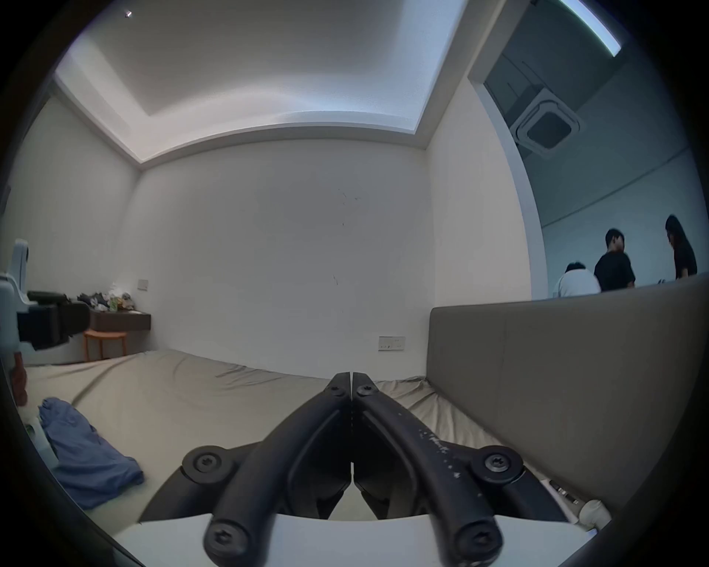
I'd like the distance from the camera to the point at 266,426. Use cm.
61.3 cm
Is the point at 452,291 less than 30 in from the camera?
no
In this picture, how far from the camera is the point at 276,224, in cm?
138.1 cm
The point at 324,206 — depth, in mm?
1416 mm
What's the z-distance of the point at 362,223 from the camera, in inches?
55.7 in
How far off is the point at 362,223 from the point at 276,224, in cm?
60.9 cm
